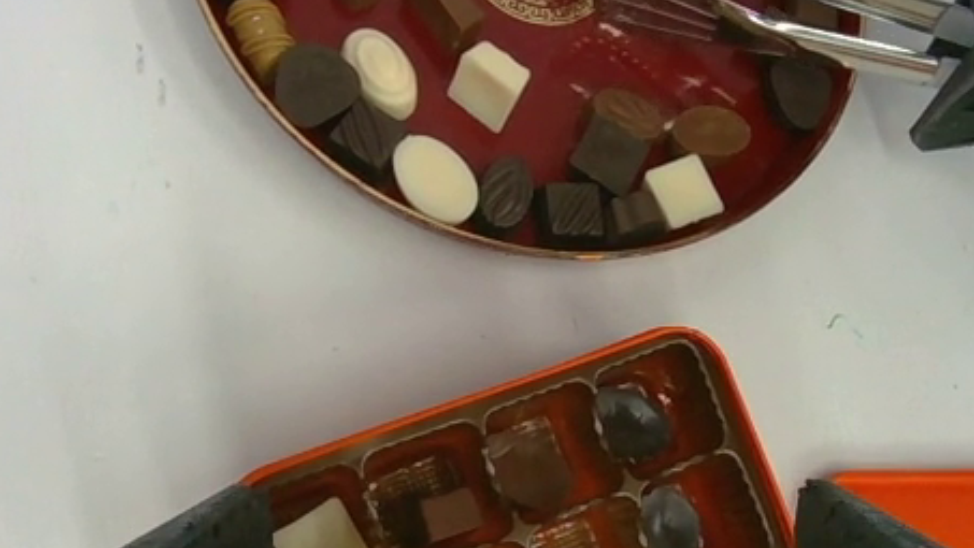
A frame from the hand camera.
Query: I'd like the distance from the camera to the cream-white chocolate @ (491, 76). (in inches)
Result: 14.6 in
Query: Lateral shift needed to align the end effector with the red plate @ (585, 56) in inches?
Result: 0.9 in right
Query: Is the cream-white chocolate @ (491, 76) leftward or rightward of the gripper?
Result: Left
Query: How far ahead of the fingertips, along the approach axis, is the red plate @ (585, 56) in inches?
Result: 11.4 in
